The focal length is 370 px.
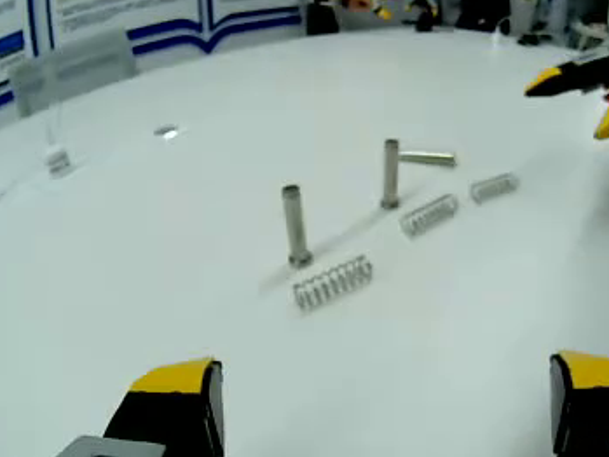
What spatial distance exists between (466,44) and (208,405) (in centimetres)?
132.1

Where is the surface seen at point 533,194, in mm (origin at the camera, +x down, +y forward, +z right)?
(-28, 296, 211)

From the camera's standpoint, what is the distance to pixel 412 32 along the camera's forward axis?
51.73 inches

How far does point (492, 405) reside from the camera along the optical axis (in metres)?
0.153

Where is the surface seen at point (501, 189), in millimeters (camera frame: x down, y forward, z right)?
(-34, 304, 180)

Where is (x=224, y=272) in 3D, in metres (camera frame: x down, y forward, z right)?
(0.032, 0.257, -0.057)

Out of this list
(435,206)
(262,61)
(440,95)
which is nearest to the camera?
(435,206)

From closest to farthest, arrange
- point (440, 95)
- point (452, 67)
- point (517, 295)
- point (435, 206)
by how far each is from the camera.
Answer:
point (517, 295) < point (435, 206) < point (440, 95) < point (452, 67)

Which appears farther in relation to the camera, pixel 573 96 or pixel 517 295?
pixel 573 96

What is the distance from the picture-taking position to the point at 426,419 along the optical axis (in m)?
0.155

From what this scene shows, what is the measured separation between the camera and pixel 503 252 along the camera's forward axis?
242 mm

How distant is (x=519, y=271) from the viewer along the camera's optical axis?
0.734 feet

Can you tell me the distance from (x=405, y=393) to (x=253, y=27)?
103.21 inches

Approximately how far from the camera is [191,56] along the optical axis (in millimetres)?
2133

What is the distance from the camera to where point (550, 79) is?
28.6 centimetres

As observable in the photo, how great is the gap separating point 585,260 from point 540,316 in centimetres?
7.7

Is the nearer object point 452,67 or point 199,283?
point 199,283

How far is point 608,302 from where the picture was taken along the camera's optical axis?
0.601ft

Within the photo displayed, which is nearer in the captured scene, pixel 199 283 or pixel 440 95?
pixel 199 283

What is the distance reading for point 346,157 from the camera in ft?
1.264

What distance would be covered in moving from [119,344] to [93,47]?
3.477 ft

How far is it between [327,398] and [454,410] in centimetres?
6.3

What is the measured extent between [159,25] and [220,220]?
7.006 feet
